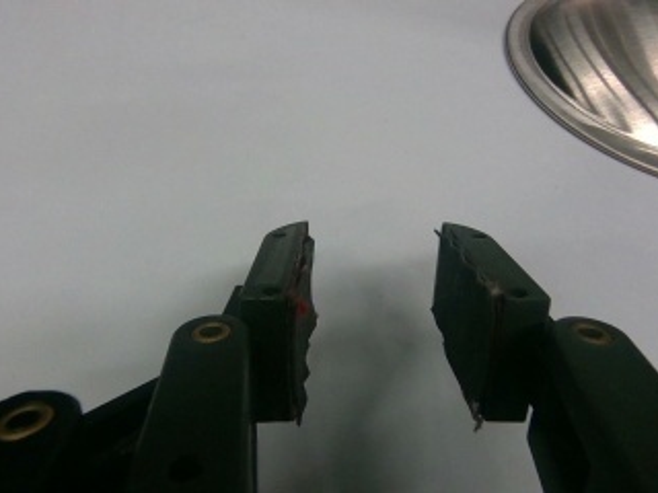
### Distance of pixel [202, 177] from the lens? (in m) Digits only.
0.147

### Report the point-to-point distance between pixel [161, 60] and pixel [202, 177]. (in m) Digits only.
0.070

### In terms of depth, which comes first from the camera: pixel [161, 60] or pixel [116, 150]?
pixel [116, 150]

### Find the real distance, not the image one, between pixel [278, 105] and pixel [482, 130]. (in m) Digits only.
0.076

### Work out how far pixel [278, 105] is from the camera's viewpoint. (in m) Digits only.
0.168

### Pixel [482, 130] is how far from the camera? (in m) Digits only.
0.161

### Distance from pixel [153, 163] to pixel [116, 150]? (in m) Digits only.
0.015

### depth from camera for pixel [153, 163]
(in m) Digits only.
0.151

